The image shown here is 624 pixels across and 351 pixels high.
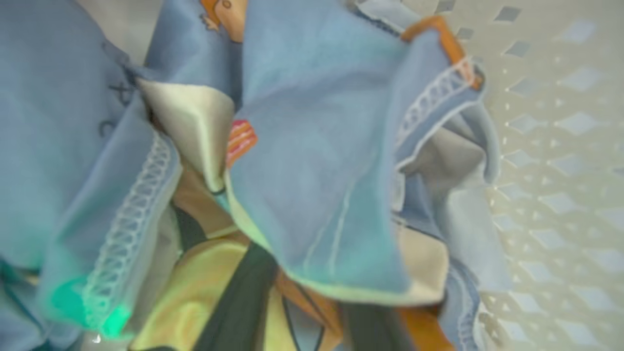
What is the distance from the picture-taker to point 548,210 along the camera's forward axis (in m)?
0.166

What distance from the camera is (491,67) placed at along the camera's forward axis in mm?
136

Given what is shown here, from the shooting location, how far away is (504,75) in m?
0.140

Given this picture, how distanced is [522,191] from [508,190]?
12mm

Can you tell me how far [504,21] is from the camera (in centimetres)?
12.9

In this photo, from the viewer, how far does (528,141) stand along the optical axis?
155mm

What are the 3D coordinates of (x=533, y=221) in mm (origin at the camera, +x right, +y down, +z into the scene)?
(163, 36, 170)

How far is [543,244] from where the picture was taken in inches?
6.76

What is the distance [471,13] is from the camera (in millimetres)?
123

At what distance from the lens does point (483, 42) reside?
13.1cm

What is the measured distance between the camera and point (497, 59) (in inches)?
5.35

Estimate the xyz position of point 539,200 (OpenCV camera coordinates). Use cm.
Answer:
(16.3, 2.0, 16.6)

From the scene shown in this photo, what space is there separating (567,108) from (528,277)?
0.125 m

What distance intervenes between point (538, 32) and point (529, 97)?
3.8 centimetres

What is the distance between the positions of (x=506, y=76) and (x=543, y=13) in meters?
0.043

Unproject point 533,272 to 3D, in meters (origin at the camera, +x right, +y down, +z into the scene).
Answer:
(0.168, 0.076, 0.175)
